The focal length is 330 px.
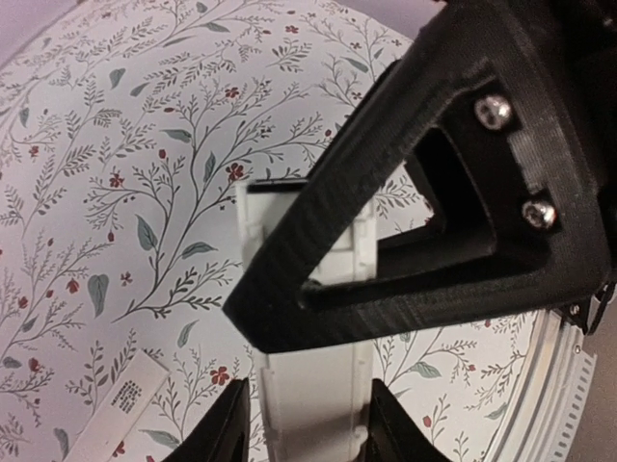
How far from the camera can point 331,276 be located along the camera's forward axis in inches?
2.62

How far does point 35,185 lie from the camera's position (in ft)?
0.77

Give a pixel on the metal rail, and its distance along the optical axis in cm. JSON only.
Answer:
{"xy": [559, 385], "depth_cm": 24.5}

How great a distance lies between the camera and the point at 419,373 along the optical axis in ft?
0.77

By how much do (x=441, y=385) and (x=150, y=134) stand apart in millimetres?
334

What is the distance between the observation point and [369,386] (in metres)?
0.07

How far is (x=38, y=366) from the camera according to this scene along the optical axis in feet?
0.61

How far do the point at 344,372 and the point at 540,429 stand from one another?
12.66 inches

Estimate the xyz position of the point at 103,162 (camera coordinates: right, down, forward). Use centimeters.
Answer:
(-18.2, -5.7, 25.4)

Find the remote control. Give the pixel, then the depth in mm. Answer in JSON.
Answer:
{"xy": [313, 385], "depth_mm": 72}

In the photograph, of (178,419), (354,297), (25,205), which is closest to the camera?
(354,297)

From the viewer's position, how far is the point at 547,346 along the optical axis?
0.26 m

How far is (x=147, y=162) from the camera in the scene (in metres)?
0.26

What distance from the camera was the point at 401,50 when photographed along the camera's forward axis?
0.36 m

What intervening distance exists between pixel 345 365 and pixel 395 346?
190 millimetres

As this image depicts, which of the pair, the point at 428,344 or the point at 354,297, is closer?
the point at 354,297

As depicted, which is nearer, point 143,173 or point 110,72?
point 143,173

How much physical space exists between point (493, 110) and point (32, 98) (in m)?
0.42

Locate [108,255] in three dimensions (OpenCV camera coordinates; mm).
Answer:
(-156, 23, 228)
